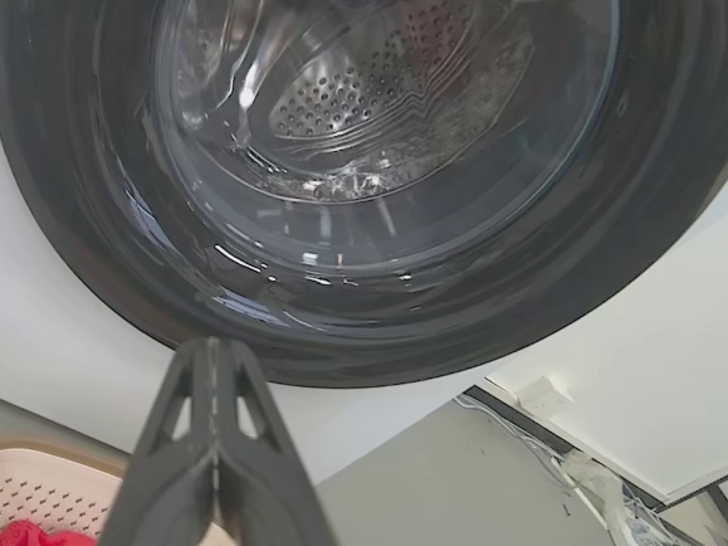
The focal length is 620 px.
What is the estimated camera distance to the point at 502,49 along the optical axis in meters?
0.44

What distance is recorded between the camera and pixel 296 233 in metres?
0.49

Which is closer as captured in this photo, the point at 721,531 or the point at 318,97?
the point at 318,97

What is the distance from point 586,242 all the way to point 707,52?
0.465 feet

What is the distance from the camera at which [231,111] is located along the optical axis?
433 millimetres

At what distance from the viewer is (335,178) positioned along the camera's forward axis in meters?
0.49

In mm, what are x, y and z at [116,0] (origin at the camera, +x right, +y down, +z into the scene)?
(-145, -163, 339)

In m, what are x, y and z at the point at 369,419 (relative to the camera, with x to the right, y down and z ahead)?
(0.003, 0.146, 0.626)

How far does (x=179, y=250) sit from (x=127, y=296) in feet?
0.18

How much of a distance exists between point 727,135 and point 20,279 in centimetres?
50.7

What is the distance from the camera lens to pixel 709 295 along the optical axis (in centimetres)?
137.6

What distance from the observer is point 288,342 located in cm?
49.5

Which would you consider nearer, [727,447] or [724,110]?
[724,110]

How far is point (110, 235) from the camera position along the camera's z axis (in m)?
0.41

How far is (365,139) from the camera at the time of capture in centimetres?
47.8

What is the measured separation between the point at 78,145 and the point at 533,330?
0.37 m

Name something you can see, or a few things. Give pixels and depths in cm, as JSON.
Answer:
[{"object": "laundry basket", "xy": [10, 488], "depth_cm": 42.1}]

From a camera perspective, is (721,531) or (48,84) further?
(721,531)
